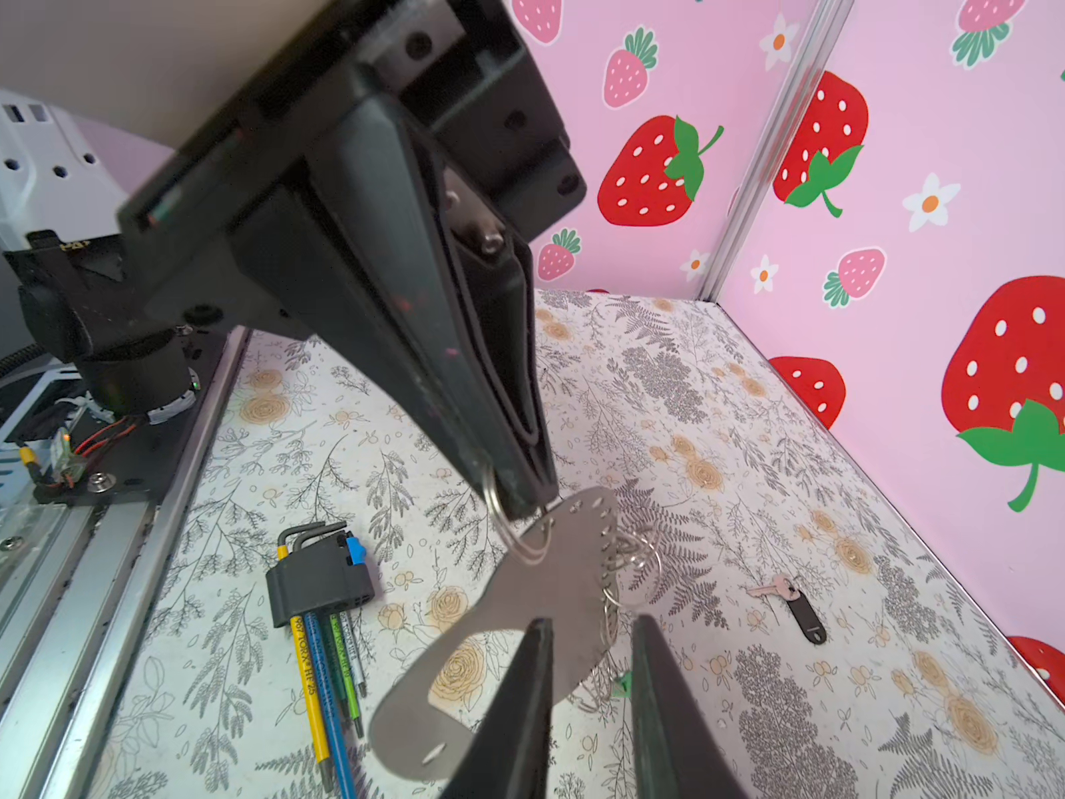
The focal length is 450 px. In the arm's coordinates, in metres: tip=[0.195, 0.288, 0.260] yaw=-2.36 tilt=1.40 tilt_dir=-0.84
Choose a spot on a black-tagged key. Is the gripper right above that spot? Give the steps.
Black-tagged key: at (805, 618)
Spot straight below the gripper: below the image
Offset right in the image: about 0.277 m
Offset up in the image: about 0.159 m
Image right, in the arm's axes = (cos(yaw), sin(yaw)) = (cos(-2.36), sin(-2.36)) = (-0.710, -0.704)
Image up, in the arm's axes = (-sin(yaw), cos(yaw)) = (0.704, -0.710)
Move = offset right * image right + offset up * image up = 0.277 * (-0.710, -0.704) + 0.159 * (0.704, -0.710) = (-0.085, -0.308) m
New position = tip + move = (0.195, 0.288) + (-0.085, -0.308) = (0.110, -0.020) m
Distance to move = sqrt((-0.085)^2 + (-0.308)^2) = 0.320 m
Lined up (within 0.02 m)? 0.320 >= 0.02, so no
